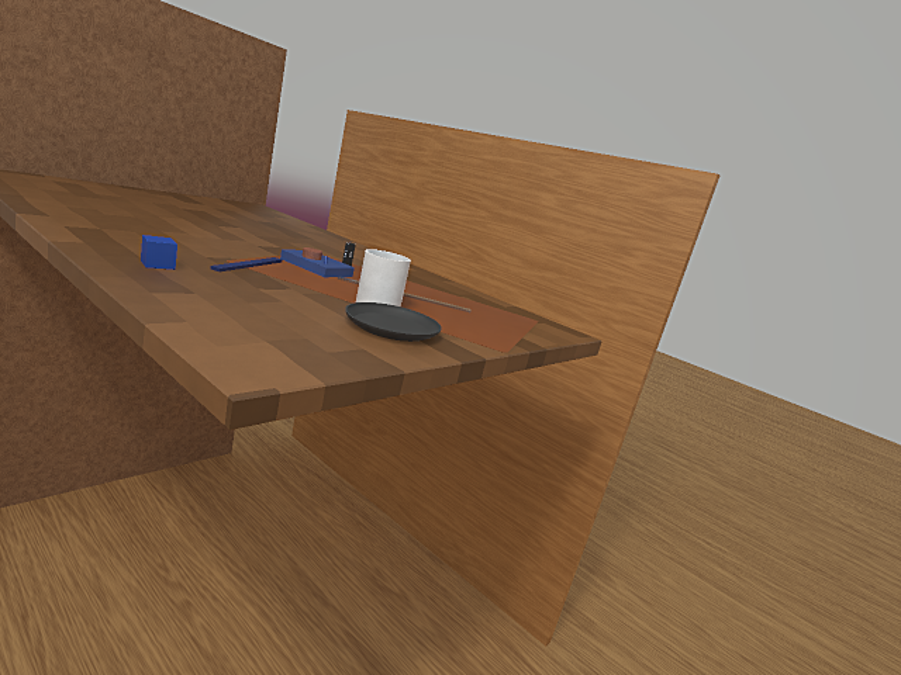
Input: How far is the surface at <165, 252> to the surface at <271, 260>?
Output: 0.202 m.
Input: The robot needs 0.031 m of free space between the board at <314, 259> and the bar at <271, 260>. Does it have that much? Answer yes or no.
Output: No.
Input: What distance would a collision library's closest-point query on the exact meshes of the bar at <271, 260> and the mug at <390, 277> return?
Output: 0.189 m.
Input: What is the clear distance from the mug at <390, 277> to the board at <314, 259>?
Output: 0.118 m.
